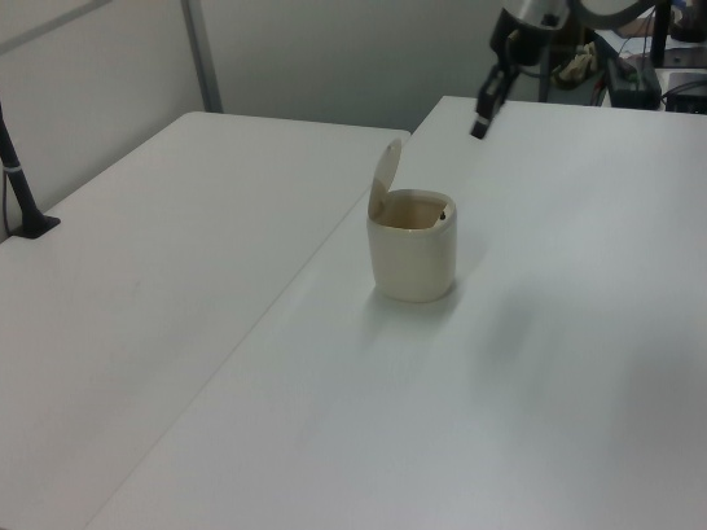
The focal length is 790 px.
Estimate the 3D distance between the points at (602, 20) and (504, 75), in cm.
18.7
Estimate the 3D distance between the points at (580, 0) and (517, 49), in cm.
15.7
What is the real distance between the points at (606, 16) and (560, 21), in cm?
14.0
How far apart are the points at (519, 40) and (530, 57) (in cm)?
2.8
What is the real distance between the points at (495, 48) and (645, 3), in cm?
22.9
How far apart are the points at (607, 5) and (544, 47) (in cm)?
17.6
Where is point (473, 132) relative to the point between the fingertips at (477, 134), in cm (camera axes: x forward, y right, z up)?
-0.6, -0.6, 0.1
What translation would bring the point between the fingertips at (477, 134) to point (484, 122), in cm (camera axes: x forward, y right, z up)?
-2.9, 0.8, 1.0
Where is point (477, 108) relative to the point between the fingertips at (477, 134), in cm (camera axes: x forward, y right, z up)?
-5.8, -0.6, 2.2
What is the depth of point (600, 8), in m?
0.86
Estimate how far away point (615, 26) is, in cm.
87.5
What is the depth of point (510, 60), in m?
1.02
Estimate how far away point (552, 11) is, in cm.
97.3
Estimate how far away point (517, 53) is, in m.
1.02
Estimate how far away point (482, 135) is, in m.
1.13
